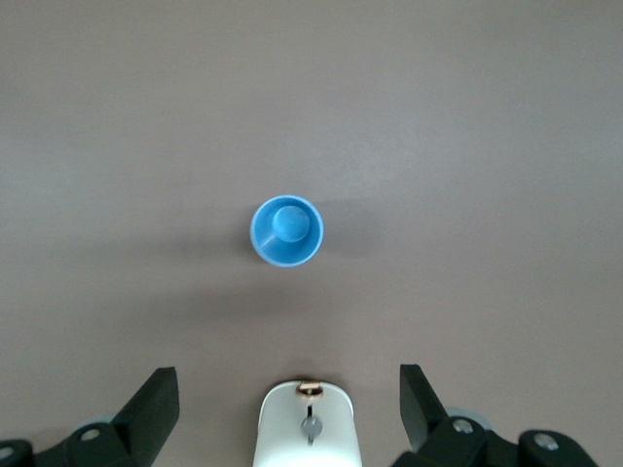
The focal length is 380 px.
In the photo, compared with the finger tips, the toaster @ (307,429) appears lower.
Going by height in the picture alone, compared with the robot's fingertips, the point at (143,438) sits lower.
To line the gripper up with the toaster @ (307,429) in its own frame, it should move 0.5 cm to the right and 19.6 cm down.
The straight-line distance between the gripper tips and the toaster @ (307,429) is 31.8 cm.
